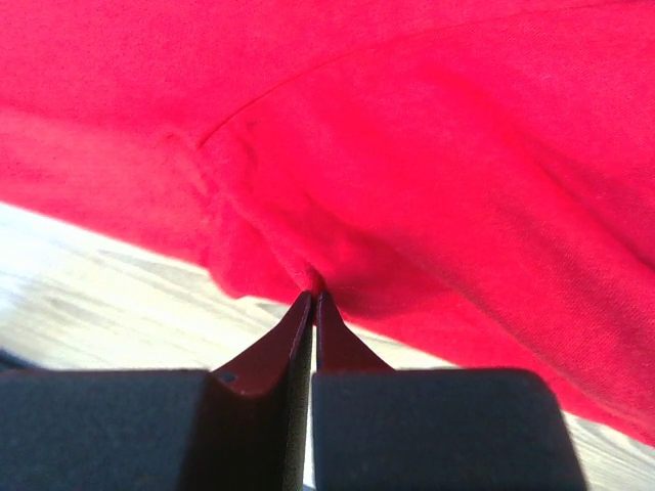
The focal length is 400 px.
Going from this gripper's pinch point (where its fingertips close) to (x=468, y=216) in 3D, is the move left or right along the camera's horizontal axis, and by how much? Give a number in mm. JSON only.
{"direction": "right", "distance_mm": 50}

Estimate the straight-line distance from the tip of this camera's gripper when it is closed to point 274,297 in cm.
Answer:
3.2

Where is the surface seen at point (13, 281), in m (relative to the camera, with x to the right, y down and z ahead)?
(-0.221, 0.024, 0.277)

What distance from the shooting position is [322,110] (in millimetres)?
130

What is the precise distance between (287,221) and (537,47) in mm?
97

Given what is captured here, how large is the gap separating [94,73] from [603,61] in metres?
0.165

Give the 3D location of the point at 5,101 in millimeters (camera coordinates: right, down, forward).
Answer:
(-139, -63, 171)

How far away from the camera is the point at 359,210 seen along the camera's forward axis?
5.60 inches

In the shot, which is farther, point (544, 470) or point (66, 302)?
point (66, 302)

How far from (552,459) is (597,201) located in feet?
0.377

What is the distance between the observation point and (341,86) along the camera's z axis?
0.409 ft

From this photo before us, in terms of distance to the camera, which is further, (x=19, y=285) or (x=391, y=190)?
(x=19, y=285)

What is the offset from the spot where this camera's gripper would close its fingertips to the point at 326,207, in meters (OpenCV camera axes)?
(0.005, -0.035, 0.000)

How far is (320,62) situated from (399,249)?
0.067 metres

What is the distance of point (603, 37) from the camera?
9.8 centimetres

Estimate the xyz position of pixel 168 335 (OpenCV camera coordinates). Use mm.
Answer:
(-101, 54, 249)

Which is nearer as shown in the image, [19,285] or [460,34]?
[460,34]

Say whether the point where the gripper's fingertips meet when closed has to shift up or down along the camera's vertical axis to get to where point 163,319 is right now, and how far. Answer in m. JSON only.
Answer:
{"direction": "down", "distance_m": 0.024}

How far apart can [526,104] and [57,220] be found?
0.227 metres

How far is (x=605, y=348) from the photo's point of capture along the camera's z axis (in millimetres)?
128

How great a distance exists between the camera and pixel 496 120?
116 millimetres

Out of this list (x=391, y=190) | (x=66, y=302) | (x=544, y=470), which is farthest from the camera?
(x=66, y=302)

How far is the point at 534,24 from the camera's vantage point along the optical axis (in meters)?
0.101

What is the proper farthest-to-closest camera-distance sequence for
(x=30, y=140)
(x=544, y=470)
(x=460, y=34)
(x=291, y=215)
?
(x=30, y=140)
(x=291, y=215)
(x=460, y=34)
(x=544, y=470)

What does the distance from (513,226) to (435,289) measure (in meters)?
0.040

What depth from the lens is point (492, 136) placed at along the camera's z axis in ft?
0.383

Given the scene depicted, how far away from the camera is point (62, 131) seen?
17.1 cm
